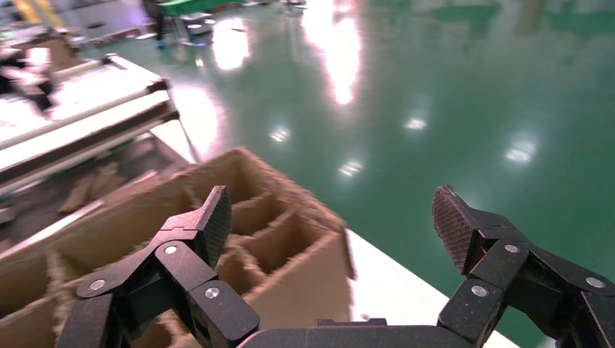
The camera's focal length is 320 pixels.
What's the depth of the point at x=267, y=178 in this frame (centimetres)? 47.4cm
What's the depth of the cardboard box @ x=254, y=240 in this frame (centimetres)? 39.7cm
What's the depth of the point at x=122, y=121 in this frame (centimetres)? 103.7cm
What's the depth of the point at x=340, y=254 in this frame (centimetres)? 36.5cm
